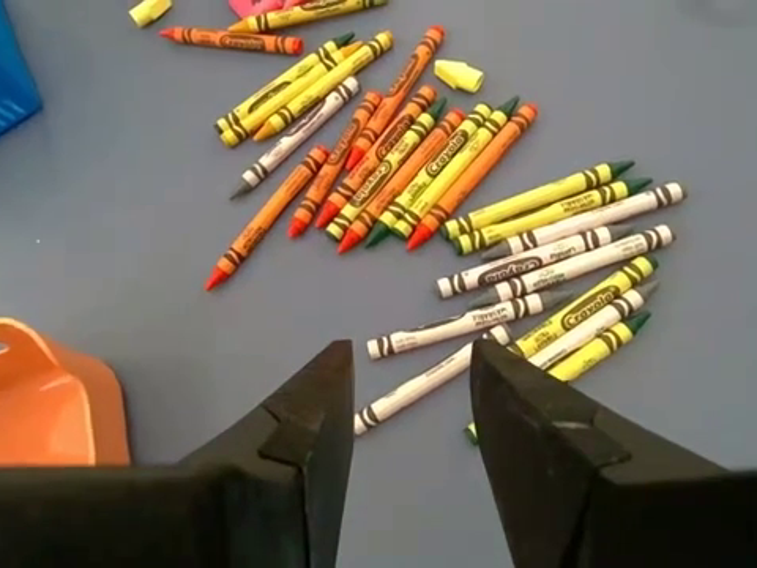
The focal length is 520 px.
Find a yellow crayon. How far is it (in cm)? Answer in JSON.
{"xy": [369, 52], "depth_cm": 27.2}
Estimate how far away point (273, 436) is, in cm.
6.6
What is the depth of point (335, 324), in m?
0.240
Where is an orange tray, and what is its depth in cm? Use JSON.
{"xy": [18, 407], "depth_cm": 25.2}
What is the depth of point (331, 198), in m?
0.251
